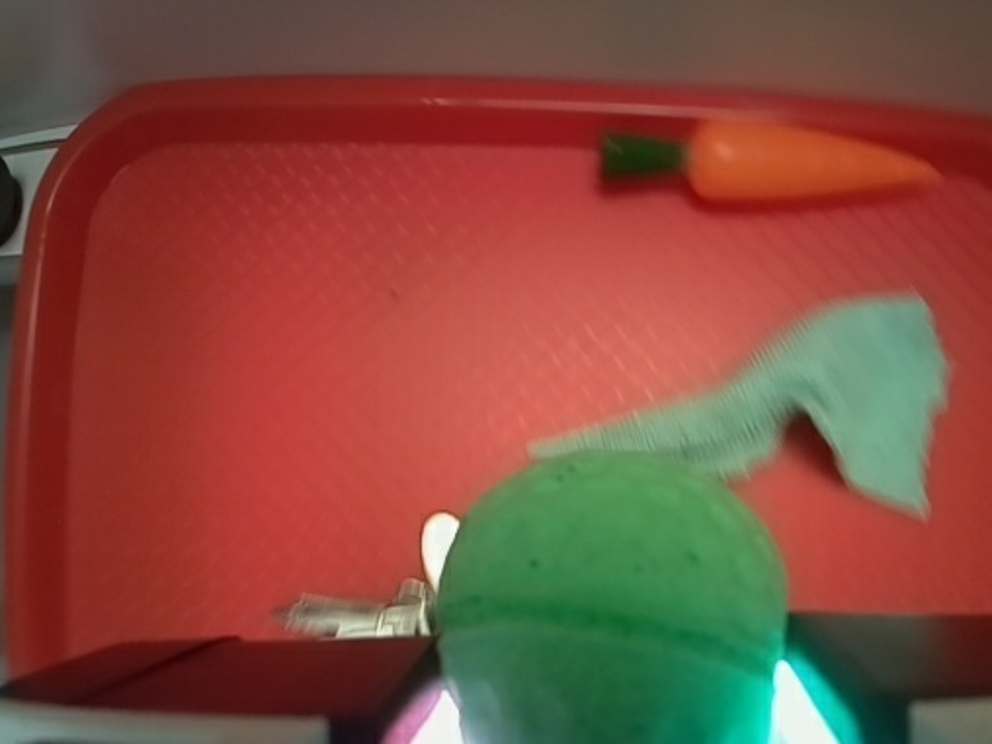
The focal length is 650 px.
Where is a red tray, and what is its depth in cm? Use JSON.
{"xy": [313, 299], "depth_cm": 24.8}
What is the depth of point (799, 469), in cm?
25.1
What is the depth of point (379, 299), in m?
0.248
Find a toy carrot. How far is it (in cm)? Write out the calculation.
Position in the image: (729, 161)
Opposite edges: (602, 161), (922, 161)
Size in pixels = 922 - 602 = 320 px
Actual size ~ 12.7 cm
Distance from the camera = focal length * actual size / size in pixels = 650 * 12.7 / 320 = 25.8 cm
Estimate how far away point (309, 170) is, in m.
0.250
